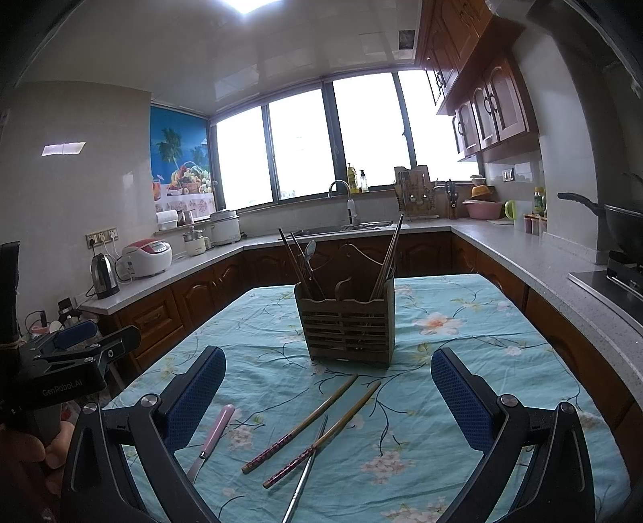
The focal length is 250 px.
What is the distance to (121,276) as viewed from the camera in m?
1.118

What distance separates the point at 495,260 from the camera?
0.645 meters

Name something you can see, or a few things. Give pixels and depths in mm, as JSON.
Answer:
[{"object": "wooden slatted utensil holder", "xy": [349, 328], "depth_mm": 350}, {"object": "thin metal utensil", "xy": [308, 471], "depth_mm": 189}, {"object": "chopsticks", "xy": [300, 427], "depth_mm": 249}, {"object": "knife", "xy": [213, 441], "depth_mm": 227}]

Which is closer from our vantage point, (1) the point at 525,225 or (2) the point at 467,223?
(1) the point at 525,225

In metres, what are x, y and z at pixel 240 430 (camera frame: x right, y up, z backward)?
(-0.107, -0.191, -0.249)

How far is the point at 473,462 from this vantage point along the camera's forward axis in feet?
0.512

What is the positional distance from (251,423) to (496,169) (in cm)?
200.1

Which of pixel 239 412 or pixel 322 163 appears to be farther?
pixel 322 163

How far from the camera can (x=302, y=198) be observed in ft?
6.835

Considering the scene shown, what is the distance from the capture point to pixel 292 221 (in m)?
2.136

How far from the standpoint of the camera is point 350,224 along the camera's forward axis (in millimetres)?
1880

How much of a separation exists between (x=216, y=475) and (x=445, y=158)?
2389 millimetres

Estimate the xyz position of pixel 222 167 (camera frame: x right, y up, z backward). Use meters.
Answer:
(-1.065, 1.097, -2.200)

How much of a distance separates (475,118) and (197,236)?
6.685 ft

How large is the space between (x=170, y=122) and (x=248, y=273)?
1.562m

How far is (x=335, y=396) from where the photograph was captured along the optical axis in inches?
11.73

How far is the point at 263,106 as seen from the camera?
1932 mm

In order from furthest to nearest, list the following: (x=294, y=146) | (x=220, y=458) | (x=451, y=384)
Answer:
1. (x=294, y=146)
2. (x=220, y=458)
3. (x=451, y=384)
